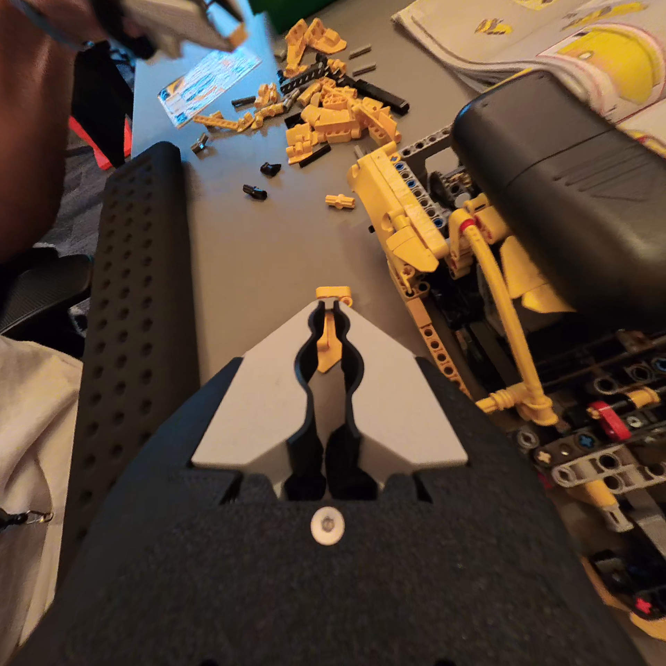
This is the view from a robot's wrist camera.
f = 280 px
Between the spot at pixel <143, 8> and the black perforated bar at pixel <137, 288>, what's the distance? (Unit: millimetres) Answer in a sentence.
From the spot at pixel <143, 8> to the black perforated bar at pixel <137, 288> it is 184 mm.
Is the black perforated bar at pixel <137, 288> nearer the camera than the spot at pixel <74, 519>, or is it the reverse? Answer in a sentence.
Between the black perforated bar at pixel <137, 288> and the spot at pixel <74, 519>, the one closer to the camera is the spot at pixel <74, 519>.
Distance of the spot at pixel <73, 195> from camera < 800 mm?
Nope
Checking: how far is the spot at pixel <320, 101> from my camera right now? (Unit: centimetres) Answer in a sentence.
The estimated depth of the spot at pixel <320, 101> from the camera is 27.0 cm.
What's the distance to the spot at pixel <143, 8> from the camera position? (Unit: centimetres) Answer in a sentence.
The z-distance from the camera to the spot at pixel <143, 8> is 17.9 cm.
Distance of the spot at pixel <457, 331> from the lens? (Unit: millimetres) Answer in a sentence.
In camera coordinates, the spot at pixel <457, 331> has a depth of 157 mm.
